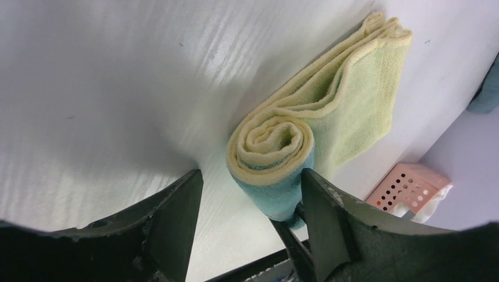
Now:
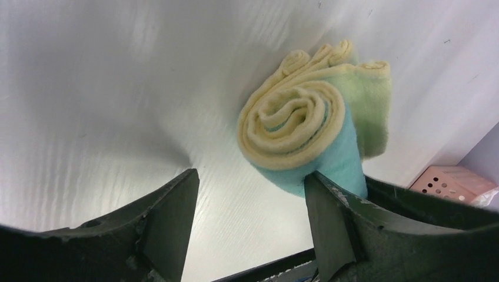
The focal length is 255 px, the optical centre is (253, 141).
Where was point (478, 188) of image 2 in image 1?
[438, 182]
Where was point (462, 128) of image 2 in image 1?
[426, 128]
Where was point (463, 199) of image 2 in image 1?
[427, 193]
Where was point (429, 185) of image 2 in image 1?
[397, 181]
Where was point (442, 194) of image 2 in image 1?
[408, 189]
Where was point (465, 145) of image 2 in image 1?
[426, 144]
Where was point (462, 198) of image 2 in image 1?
[426, 192]
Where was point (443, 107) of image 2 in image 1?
[415, 107]
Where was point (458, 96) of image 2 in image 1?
[427, 97]
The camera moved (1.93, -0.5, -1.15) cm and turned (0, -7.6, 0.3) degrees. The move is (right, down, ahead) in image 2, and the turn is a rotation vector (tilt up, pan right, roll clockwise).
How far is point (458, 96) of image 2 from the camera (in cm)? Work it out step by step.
Same point in image 1: (427, 97)
Lens distortion: small
Corrected for the turn = (427, 97) rotated by (0, 7.6, -0.3) degrees = (482, 91)
Disparity in x = 482 − 458 = 24 px
Pixels from centre = 482 − 253 = 229 px
Depth = (focal length × move right − pixels from centre × move ahead) / disparity = (255 × 1.93 − 229 × (-1.15)) / 24 = (492.15 − (-263.35)) / 24 = 755.5 / 24 = 31.5 cm
